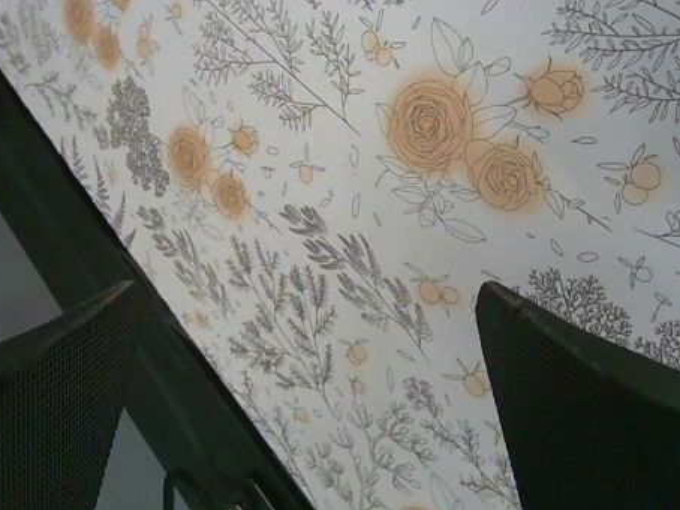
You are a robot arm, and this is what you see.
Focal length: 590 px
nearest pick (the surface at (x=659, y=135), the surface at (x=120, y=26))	surface at (x=659, y=135)
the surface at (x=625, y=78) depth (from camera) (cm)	20.8
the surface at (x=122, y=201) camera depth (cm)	42.3
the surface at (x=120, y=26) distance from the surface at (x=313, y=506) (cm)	33.4
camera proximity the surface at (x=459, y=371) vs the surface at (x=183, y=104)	surface at (x=459, y=371)
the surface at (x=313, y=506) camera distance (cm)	37.7
